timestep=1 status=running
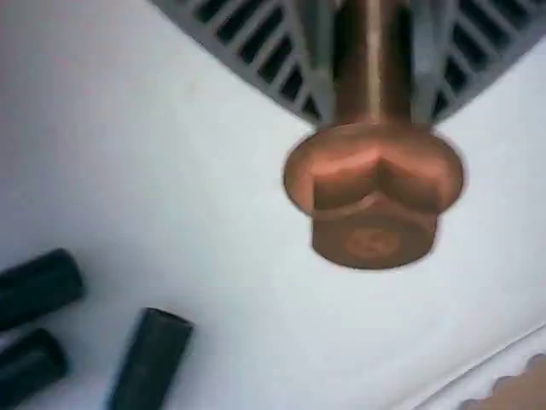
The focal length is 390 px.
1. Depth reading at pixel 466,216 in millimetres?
270 millimetres
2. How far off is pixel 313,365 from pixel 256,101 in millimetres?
192 millimetres
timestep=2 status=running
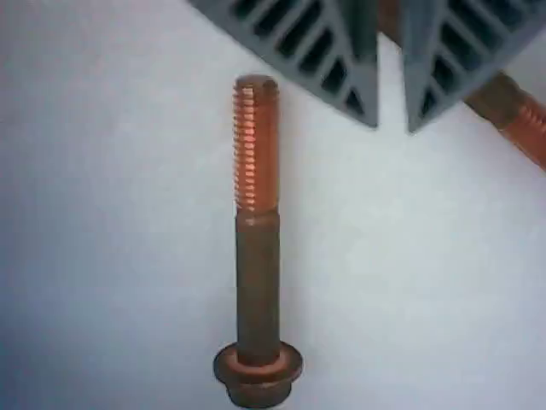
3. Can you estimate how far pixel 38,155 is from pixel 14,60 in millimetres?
55 millimetres
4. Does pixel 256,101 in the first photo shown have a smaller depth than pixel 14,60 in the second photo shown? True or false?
false
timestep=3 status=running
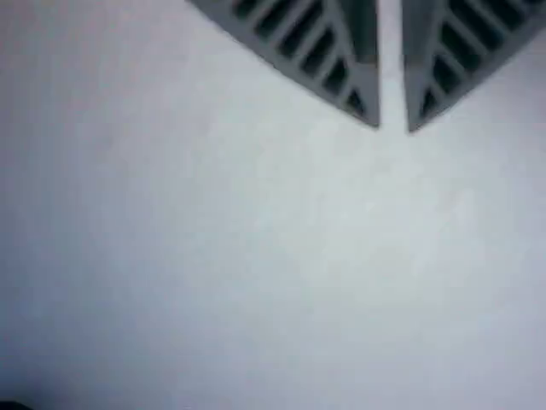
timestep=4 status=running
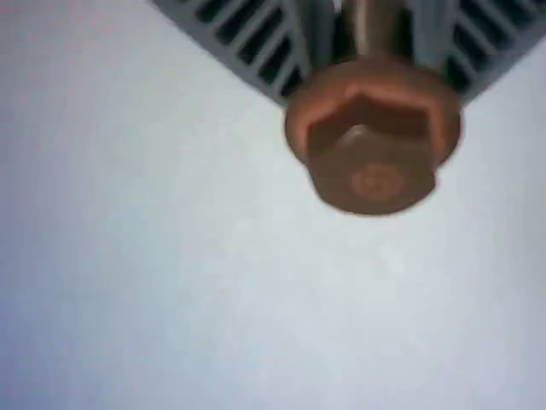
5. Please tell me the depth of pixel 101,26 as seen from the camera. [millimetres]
200 millimetres
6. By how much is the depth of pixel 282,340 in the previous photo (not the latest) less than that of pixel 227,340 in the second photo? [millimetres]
45 millimetres
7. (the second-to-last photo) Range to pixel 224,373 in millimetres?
161 millimetres
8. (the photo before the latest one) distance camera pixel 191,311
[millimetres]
171 millimetres
